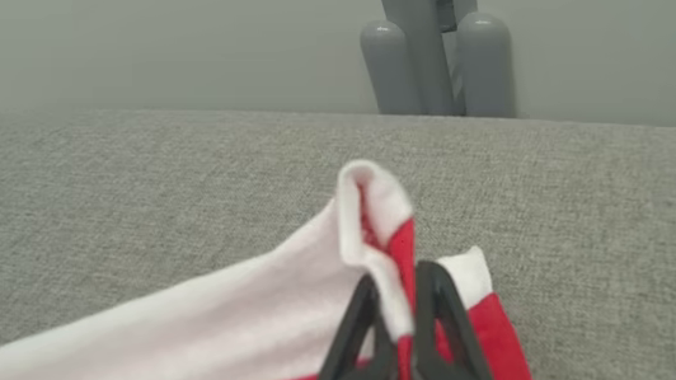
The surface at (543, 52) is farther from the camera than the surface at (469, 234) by 31 centimeters.
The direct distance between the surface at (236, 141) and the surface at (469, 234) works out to 10 centimeters.
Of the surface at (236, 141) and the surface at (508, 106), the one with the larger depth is the surface at (508, 106).
